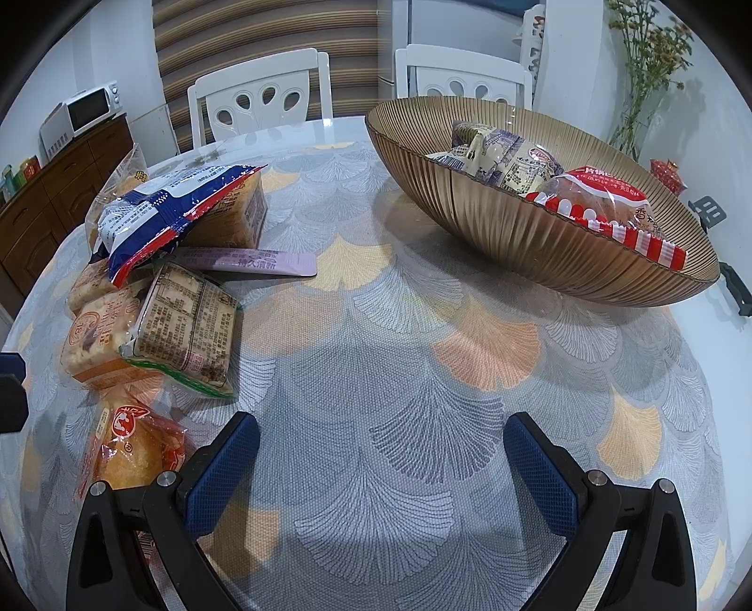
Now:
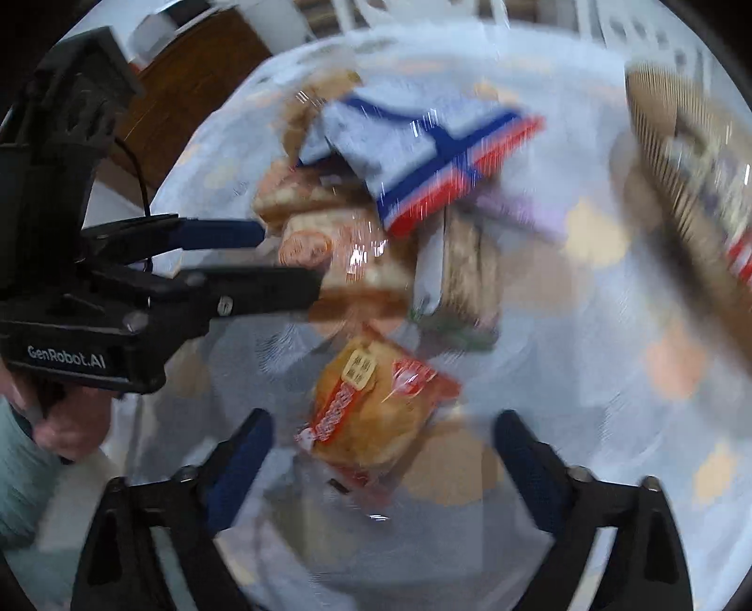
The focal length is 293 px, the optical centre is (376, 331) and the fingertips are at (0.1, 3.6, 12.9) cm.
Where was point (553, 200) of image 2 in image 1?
[308, 245]
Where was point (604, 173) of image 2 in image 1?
[369, 210]
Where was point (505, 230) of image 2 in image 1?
[254, 287]
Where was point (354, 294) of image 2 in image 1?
[113, 360]
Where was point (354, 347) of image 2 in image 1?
[104, 406]
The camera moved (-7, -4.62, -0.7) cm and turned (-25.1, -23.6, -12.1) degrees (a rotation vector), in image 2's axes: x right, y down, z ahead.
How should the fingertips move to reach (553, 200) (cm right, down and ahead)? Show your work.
Same point in image 1: (308, 245)
Lens distortion: too large to triangulate
Depth ≈ 14.9 cm
Right of the camera ≈ 11.4 cm
Down from the camera ≈ -8.4 cm
From the fingertips = (right, down, depth) − fingertips = (11.4, -8.4, 14.9) − (0.1, 3.6, 12.9) = (11.3, -12.0, 2.0) cm
Would the fingertips close on that exact spot? no
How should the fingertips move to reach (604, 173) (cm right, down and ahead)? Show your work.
Same point in image 1: (369, 210)
Lens distortion: too large to triangulate
Depth ≈ 13.9 cm
Right of the camera ≈ 16.5 cm
Down from the camera ≈ -11.5 cm
From the fingertips = (right, down, depth) − fingertips = (16.5, -11.5, 13.9) − (0.1, 3.6, 12.9) = (16.4, -15.1, 1.0) cm
Would the fingertips close on that exact spot? no
